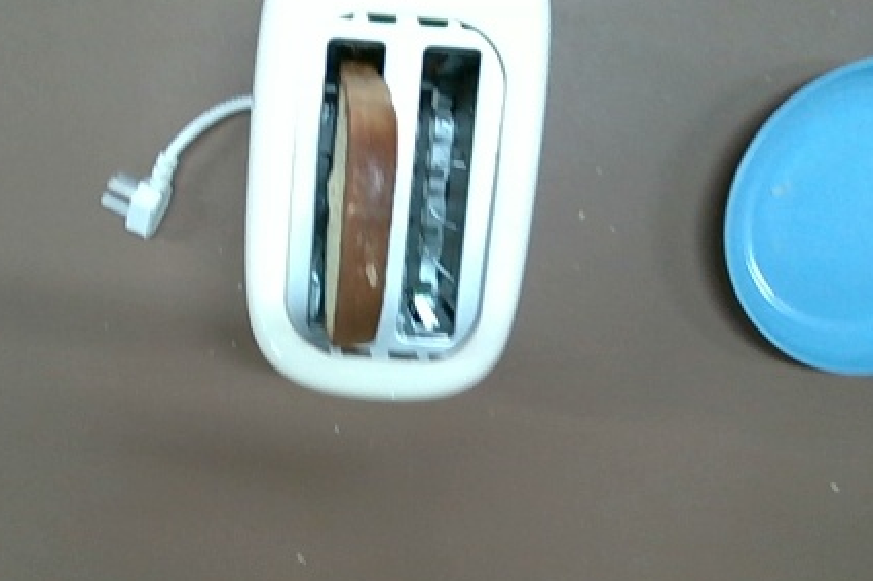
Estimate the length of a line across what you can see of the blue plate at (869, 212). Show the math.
Physical span ≈ 19.6 cm
Opposite edges: (856, 62), (856, 374)
Span in pixels = 374 − 62 = 312 px
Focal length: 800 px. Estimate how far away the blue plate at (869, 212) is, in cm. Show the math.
Distance from the camera = focal length × physical span / span in pixels = 800 × 19.6 / 312 = 50.3 cm
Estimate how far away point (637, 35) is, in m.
0.487
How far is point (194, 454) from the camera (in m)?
0.545
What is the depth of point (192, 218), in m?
0.509
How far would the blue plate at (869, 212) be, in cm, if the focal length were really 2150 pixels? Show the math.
Distance from the camera = focal length × physical span / span in pixels = 2150 × 19.6 / 312 = 135.1 cm
